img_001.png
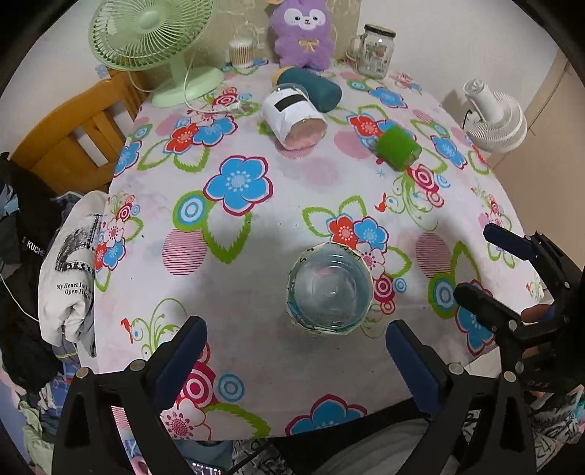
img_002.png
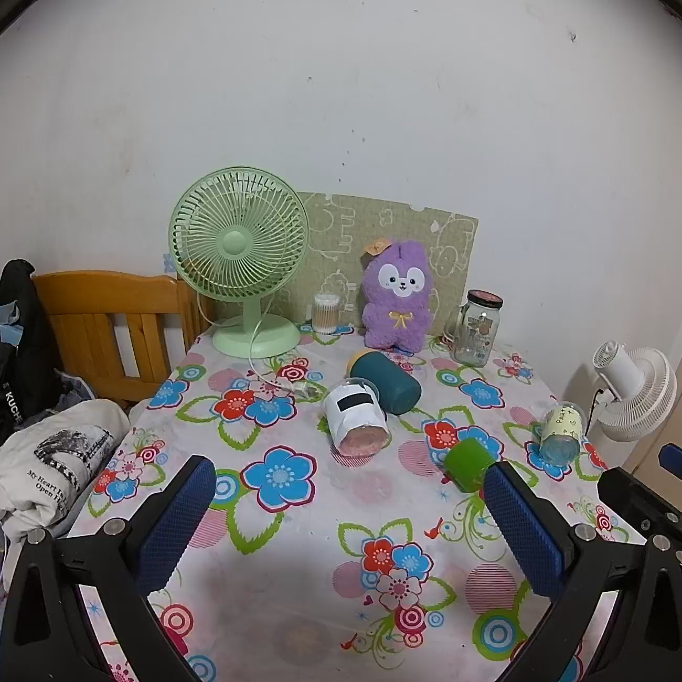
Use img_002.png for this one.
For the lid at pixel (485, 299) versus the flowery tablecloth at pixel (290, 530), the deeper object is the lid.
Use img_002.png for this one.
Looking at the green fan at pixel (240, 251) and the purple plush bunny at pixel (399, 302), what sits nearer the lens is the green fan.
